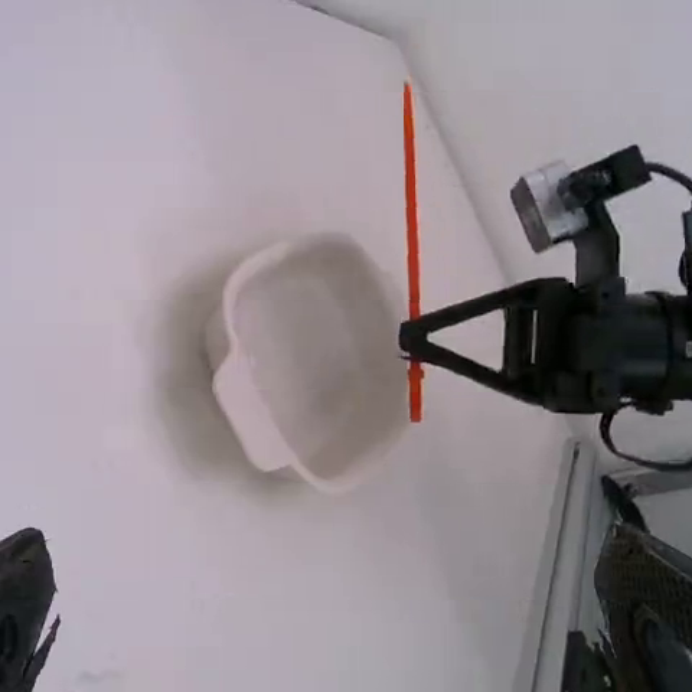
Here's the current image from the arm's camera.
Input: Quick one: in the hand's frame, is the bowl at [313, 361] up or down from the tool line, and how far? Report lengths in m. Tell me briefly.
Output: The gripper should go 0.110 m down.
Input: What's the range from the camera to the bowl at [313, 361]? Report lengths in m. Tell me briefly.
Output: Somewhere near 0.401 m.
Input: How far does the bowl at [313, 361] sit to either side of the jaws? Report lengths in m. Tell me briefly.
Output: 0.008 m left or so.
